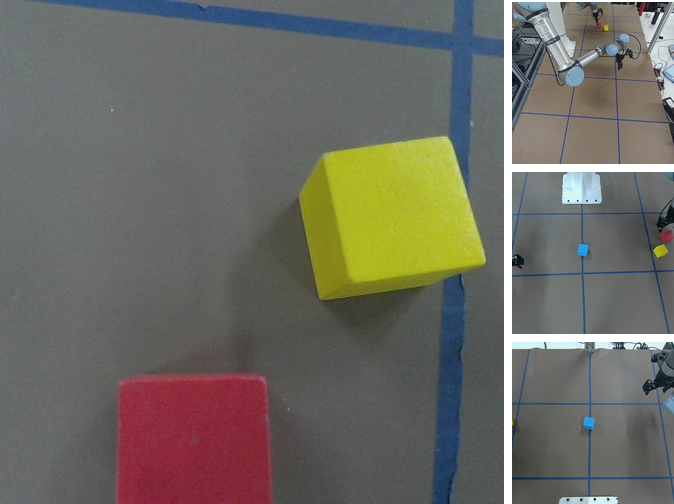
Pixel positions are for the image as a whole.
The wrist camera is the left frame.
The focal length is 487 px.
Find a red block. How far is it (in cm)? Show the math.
Pixel: (192, 434)
Edge pixels: (117, 439), (269, 439)
Span in the image = 269 − 117 = 152 px
Physical span ≈ 5.1 cm
Distance = focal length × physical span ÷ span in the image = 487 × 5.1 ÷ 152 = 16.3 cm
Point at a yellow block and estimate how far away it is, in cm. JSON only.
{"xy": [392, 215], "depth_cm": 17.8}
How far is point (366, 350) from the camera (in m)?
0.21
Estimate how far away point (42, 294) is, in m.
0.22
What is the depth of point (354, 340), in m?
0.21
